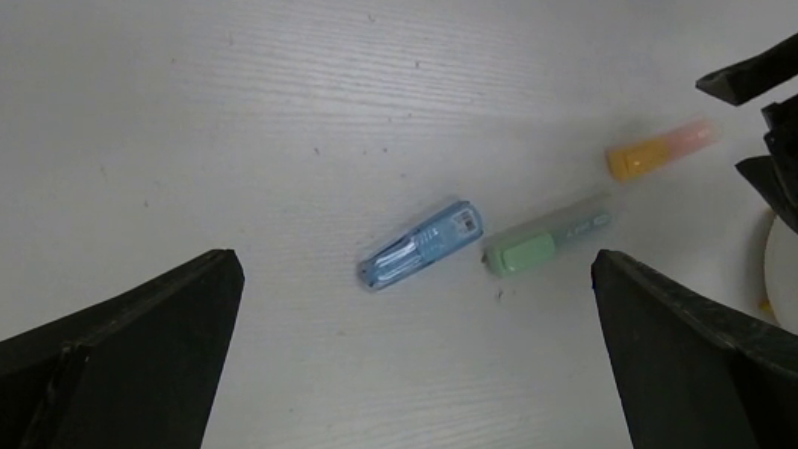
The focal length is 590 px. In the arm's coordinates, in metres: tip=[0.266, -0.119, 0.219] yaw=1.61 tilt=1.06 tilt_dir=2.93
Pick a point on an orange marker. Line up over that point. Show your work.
Orange marker: pixel (635, 159)
Where the gripper would land: (280, 264)
Gap right in the picture ≈ 0.254 m
Gap up in the picture ≈ 0.077 m
Picture right, in the arm's axes = (cos(yaw), sin(yaw)) = (cos(1.61), sin(1.61)) = (-0.039, 0.999)
Picture up, in the arm's axes = (-sin(yaw), cos(yaw)) = (-0.999, -0.039)
Move = gap right × picture right + gap up × picture up = 0.254 × (-0.039, 0.999) + 0.077 × (-0.999, -0.039) = (-0.087, 0.251) m
Goal = tip + move = (0.266, -0.119) + (-0.087, 0.251) = (0.179, 0.132) m
Distance to move = √((-0.087)² + 0.251²) = 0.266 m
Already lined up (within 0.02 m)? 0.266 ≥ 0.02, so no
